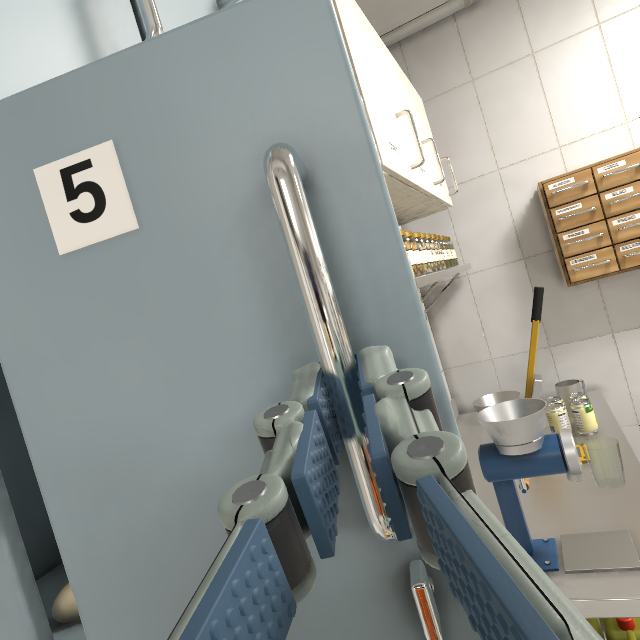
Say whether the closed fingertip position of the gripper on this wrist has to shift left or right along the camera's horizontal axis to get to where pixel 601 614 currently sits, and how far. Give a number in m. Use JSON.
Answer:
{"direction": "right", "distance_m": 0.513}

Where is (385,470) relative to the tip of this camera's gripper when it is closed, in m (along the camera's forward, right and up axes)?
(-0.055, 0.005, -0.004)

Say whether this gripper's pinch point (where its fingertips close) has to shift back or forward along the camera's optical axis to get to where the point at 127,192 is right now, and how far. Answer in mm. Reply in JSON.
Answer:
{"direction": "forward", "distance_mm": 49}

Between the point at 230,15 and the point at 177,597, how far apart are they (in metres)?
0.255

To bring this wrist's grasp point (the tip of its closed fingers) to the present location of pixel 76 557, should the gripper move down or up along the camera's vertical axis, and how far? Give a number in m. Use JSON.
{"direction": "down", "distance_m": 0.081}

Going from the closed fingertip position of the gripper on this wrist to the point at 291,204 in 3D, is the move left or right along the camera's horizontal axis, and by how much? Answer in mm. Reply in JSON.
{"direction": "left", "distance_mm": 20}

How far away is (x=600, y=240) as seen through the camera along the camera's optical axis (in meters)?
1.852

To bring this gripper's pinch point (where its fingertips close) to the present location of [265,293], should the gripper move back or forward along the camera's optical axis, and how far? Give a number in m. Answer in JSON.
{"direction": "forward", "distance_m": 0.044}

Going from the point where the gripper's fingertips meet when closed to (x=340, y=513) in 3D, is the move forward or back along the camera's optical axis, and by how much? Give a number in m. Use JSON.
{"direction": "forward", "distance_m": 0.045}

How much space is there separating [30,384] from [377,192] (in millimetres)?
180

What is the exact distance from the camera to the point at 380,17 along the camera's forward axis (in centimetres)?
199.9

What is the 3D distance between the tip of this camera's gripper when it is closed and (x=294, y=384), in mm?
21

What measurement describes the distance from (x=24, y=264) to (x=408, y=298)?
17.3 cm

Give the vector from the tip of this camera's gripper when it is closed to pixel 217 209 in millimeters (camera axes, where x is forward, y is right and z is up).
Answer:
(44, -54, 77)

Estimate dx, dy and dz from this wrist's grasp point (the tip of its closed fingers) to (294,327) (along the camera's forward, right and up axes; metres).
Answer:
(0.043, -0.021, 0.027)

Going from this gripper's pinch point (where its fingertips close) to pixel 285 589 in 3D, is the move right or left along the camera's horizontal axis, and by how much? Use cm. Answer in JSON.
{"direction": "left", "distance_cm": 1.7}

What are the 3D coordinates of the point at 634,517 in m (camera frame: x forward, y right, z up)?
(1.136, 0.721, -0.452)

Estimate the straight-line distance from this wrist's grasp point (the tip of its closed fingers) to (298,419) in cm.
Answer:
2.8

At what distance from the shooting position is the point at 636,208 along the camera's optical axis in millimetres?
1796

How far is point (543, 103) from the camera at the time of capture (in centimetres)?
205.3
